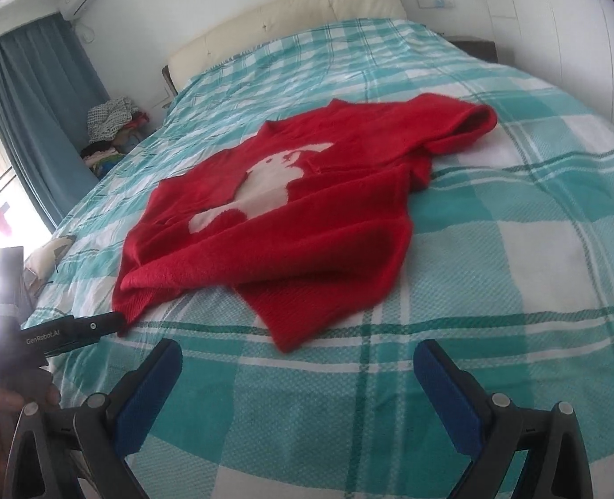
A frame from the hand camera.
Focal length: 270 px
Operator: At what distance from the camera does pixel (126,123) appear (cm)? Roughly is fine.
Robot: 179 centimeters
Operator: What depth would a depth sensor at the camera report for pixel (333,108) (cm)? Roughly is fine.
Robot: 40 centimeters
Operator: For this image, determine the depth of pixel (112,110). Give it in cm. Roughly is fine.
Robot: 175 centimeters
Operator: Estimate depth: pixel (327,286). Give it in cm. Roughly is fine.
Robot: 18 centimeters
Operator: Which has the lower depth value, pixel (122,265) or pixel (208,69)?
Robot: pixel (122,265)
